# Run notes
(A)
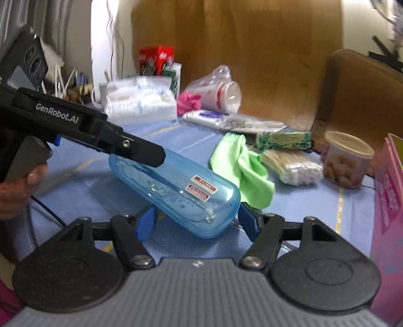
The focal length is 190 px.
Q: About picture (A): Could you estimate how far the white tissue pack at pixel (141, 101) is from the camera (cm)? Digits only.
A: 37.8
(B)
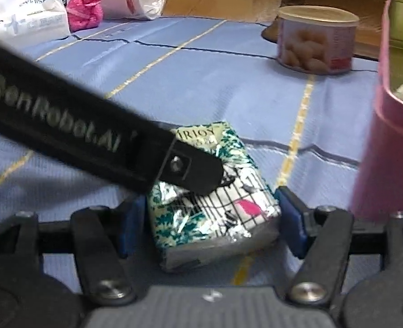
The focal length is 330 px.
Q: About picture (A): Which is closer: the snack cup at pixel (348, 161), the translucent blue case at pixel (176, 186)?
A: translucent blue case
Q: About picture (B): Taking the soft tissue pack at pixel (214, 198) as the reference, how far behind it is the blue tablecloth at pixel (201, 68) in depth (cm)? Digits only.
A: 19.1
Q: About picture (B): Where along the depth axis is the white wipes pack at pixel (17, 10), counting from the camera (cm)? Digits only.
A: 38.7
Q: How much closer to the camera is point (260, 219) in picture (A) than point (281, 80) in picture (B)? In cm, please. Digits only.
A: 19.5
